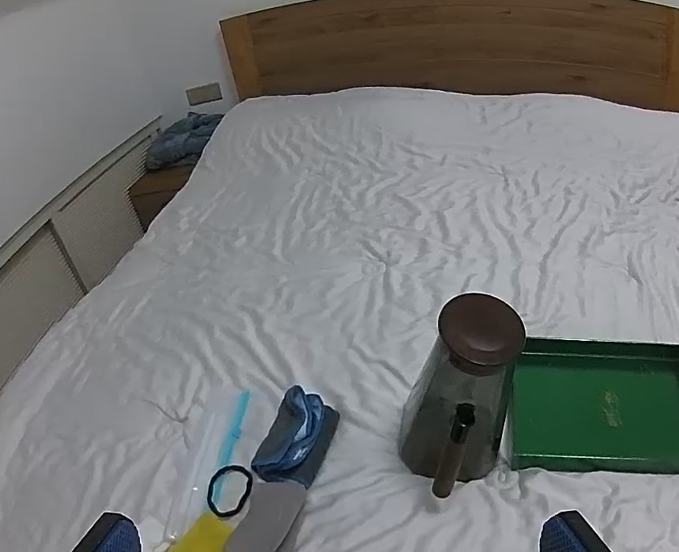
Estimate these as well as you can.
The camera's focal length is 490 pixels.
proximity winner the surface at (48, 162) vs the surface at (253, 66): the surface at (48, 162)
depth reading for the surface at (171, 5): 1.78 meters
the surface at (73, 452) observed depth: 0.65 meters
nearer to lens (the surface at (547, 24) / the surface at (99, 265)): the surface at (547, 24)
